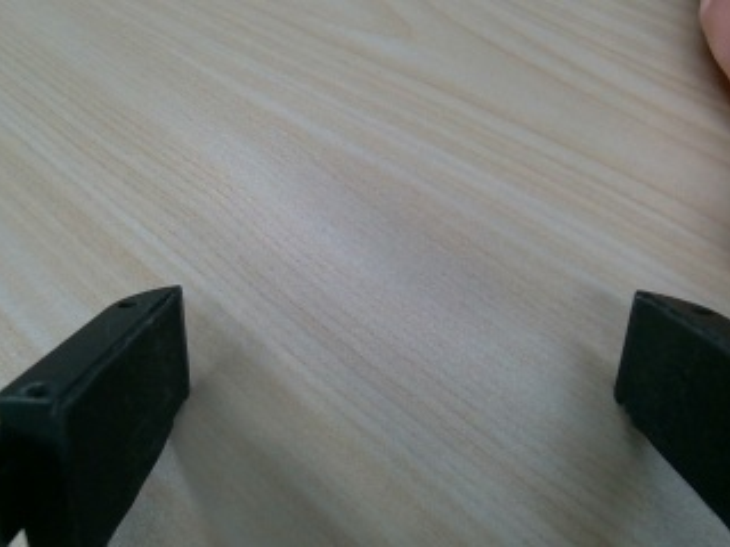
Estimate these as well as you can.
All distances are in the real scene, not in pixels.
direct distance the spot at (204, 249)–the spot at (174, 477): 5.0 cm
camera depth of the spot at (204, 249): 11.5 cm
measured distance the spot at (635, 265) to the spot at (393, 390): 6.3 cm
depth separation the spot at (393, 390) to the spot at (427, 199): 2.2 cm
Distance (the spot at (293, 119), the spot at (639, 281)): 9.5 cm
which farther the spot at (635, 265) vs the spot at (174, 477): The spot at (635, 265)
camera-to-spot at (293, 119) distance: 13.4 cm
